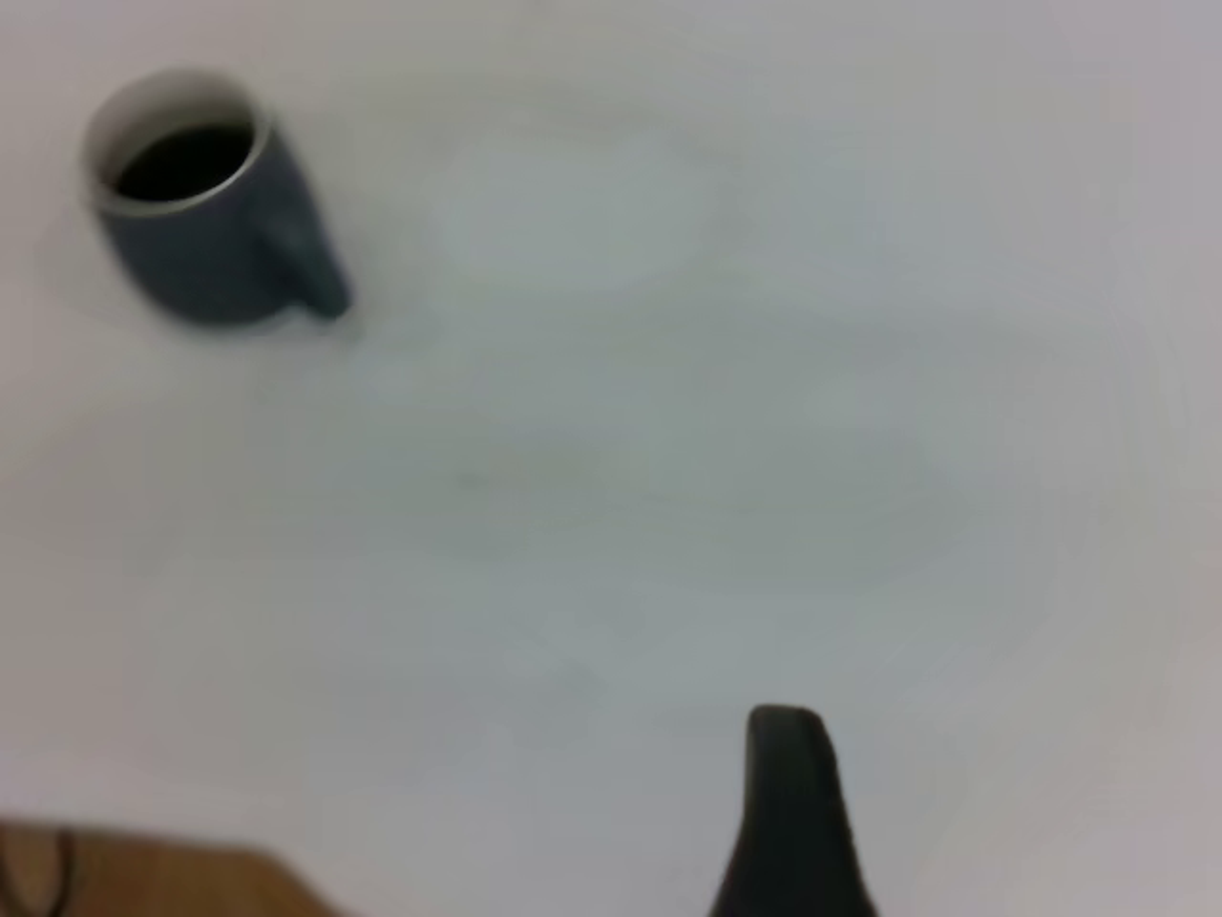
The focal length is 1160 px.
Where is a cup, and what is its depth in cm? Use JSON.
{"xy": [207, 237], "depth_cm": 49.5}
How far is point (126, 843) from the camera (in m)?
0.45
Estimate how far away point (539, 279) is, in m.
0.57
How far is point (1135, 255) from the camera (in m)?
0.58
